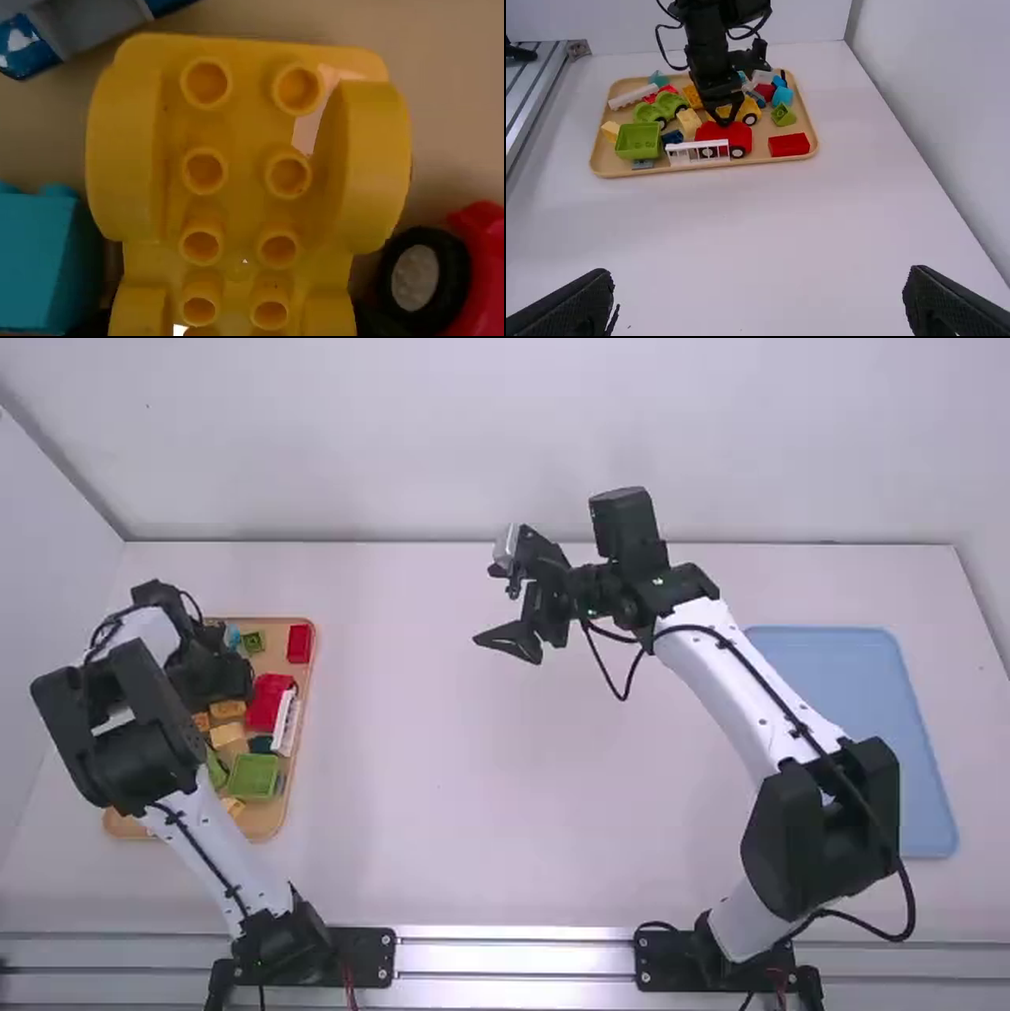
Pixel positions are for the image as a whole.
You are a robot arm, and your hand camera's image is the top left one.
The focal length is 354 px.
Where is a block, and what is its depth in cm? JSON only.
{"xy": [5, 260], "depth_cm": 7.7}
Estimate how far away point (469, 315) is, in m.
0.077
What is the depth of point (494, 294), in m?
0.074
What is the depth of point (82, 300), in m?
0.088
